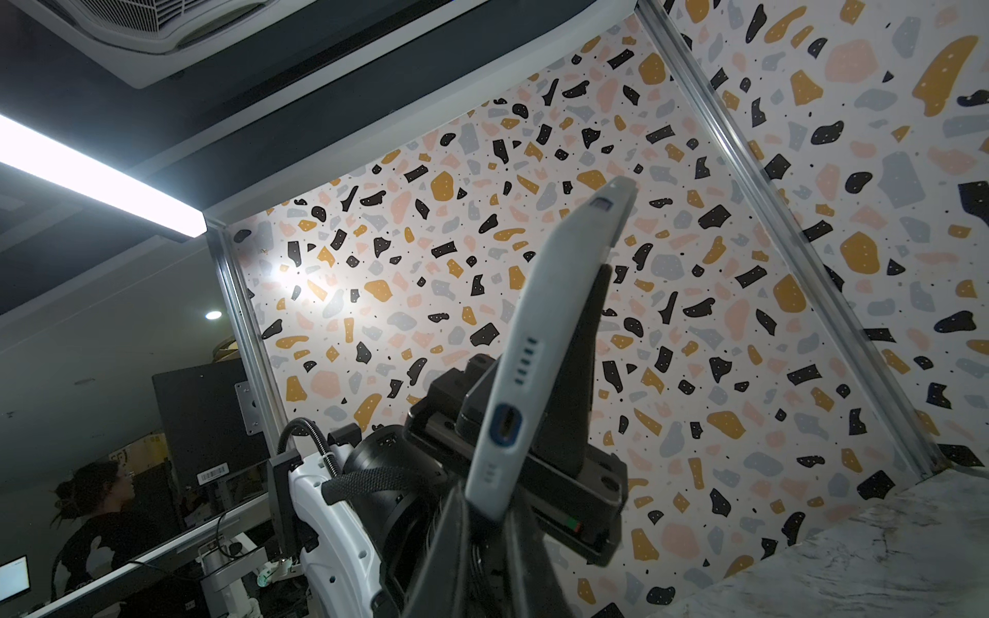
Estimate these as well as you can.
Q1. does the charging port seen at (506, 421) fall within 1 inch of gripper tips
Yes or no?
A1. No.

